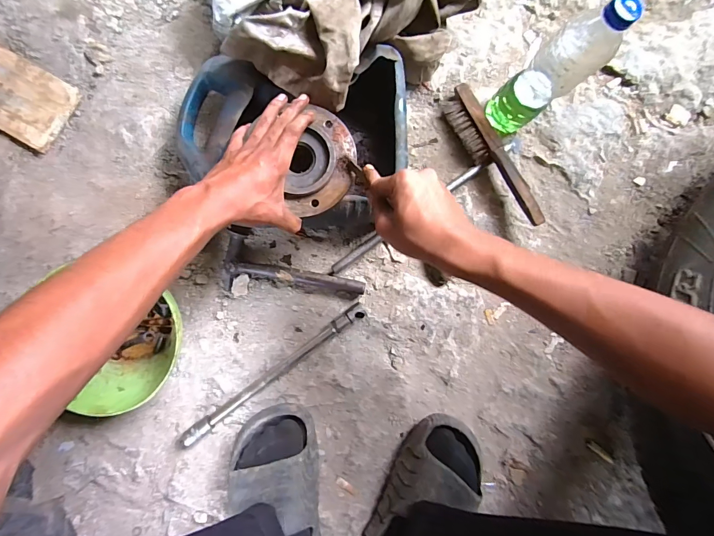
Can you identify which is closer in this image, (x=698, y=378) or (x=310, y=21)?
(x=698, y=378)

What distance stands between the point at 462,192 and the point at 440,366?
0.265 metres

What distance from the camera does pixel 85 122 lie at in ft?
1.642

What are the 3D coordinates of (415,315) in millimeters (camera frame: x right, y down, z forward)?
(86, 69, 547)

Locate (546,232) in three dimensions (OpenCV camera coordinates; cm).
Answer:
(29.6, -5.7, 58.2)

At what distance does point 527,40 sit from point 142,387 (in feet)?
2.510

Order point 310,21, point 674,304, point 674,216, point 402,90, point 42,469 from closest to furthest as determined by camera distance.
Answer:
point 674,304 < point 310,21 < point 402,90 < point 42,469 < point 674,216

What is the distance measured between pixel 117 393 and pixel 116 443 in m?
0.083

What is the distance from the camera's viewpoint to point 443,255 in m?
0.329

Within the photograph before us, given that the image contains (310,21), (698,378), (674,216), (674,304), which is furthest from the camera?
(674,216)

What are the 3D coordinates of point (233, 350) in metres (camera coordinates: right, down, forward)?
(-0.179, 0.119, 0.535)

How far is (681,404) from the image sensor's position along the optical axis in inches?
9.88

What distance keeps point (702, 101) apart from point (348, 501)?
0.820m

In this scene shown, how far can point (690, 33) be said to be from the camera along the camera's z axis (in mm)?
578

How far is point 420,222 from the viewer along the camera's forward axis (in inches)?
13.19

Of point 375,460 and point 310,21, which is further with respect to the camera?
point 375,460

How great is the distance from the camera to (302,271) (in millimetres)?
529

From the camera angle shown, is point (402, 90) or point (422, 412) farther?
point (422, 412)

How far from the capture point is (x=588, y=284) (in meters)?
0.282

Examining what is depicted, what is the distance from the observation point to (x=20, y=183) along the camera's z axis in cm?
49.7

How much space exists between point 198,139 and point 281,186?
207mm

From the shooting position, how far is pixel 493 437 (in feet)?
1.843

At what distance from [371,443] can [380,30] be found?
1.827 ft
